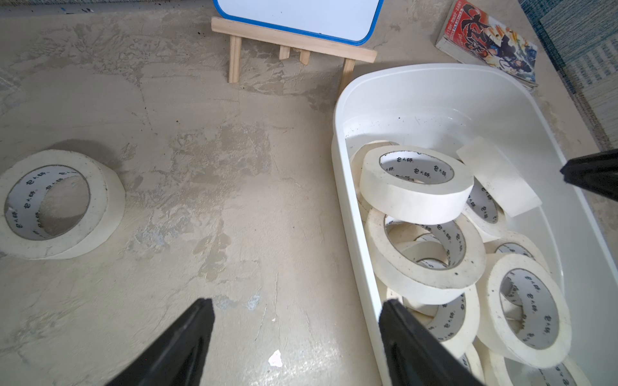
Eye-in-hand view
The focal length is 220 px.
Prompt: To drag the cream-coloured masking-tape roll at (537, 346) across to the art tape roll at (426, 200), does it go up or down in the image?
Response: up

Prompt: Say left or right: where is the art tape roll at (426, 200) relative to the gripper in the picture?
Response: right

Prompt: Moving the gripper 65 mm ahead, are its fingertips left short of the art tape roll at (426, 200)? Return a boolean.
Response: true

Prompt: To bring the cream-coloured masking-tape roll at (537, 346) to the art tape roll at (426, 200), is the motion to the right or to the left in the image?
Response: left

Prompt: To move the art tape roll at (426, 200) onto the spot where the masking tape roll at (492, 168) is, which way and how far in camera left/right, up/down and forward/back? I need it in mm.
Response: right by 168 mm / up by 39 mm / forward by 114 mm

